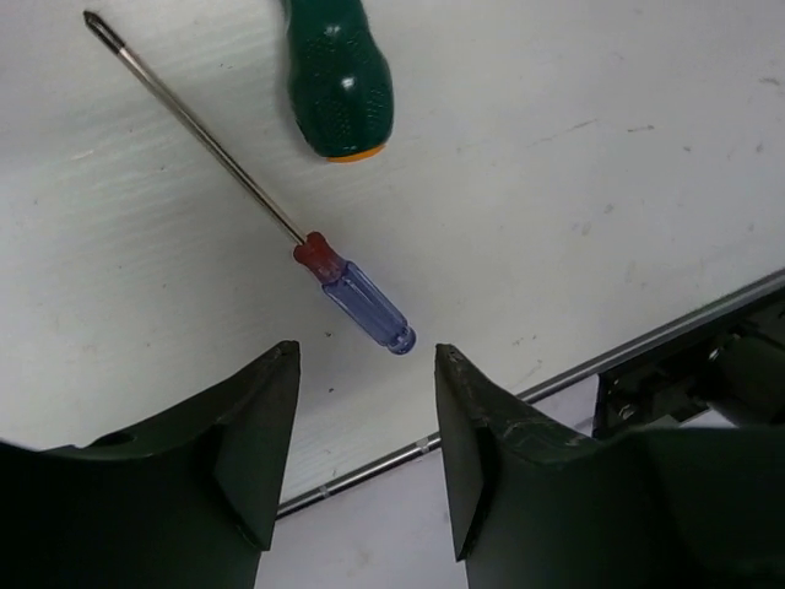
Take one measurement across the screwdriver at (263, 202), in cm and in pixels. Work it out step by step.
True size ≈ 17.0 cm
Edges: (87, 26), (410, 349)
Size in the image = √((410 − 87)² + (349 − 26)²) = 457 px
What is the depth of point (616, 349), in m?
0.315
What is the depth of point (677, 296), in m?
0.310
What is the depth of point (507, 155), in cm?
21.2
